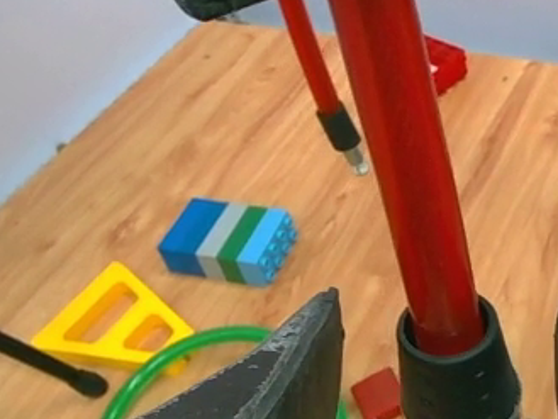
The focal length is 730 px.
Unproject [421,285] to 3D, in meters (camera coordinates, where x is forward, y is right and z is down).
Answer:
(0.124, 0.024, 0.013)

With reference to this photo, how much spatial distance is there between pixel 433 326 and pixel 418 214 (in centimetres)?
2.3

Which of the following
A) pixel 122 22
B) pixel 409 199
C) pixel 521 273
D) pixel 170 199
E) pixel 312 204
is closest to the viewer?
pixel 409 199

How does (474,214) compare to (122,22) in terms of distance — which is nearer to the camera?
(474,214)

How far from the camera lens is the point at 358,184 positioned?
2.321 ft

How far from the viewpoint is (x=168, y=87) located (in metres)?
0.912

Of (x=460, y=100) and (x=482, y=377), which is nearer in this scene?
(x=482, y=377)

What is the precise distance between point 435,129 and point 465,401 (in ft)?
0.178

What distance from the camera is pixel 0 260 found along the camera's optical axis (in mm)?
753

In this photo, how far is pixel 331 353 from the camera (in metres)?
0.129

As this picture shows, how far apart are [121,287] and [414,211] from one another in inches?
22.75

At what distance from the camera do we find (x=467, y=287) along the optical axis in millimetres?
126

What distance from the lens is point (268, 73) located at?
885 mm

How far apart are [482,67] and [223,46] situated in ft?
1.084

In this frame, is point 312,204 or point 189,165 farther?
point 189,165

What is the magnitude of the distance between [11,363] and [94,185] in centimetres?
21.4

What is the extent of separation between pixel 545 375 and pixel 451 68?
1.262ft

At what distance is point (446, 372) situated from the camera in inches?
5.15

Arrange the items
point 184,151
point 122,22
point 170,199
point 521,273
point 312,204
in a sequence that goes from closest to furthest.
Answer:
point 521,273 → point 312,204 → point 170,199 → point 184,151 → point 122,22

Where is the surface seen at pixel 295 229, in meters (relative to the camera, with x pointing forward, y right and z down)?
(0.668, 0.017, 0.018)

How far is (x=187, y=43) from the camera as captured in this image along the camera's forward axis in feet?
3.213

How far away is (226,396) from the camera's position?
0.318 feet

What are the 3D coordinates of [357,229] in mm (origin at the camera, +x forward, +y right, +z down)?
(664, 71, 18)
